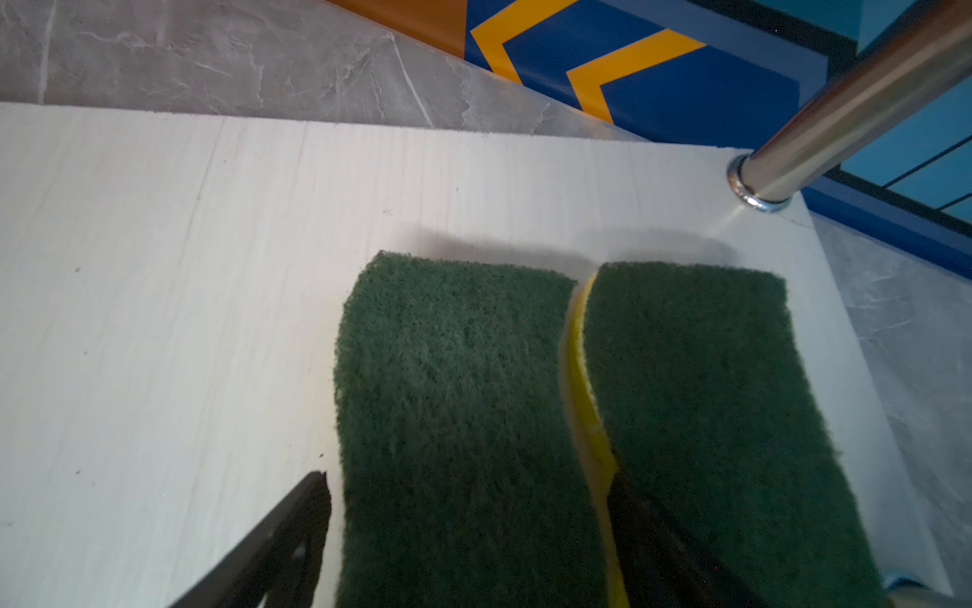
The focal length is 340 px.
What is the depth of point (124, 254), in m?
0.13
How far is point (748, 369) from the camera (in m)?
0.10
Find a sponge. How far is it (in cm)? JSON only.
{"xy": [471, 524], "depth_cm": 8.5}
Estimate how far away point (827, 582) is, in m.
0.09
